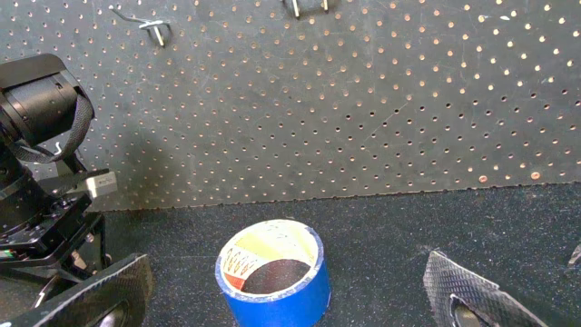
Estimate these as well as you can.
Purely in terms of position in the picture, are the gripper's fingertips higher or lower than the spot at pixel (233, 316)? higher
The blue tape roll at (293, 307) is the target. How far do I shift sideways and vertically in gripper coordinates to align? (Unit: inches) right: 0.1 in / down: 4.7 in
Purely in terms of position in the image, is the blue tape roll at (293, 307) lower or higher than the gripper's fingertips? lower
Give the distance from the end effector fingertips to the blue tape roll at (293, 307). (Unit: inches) 5.4 in
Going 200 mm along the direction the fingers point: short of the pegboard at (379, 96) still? yes
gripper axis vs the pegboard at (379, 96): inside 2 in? no
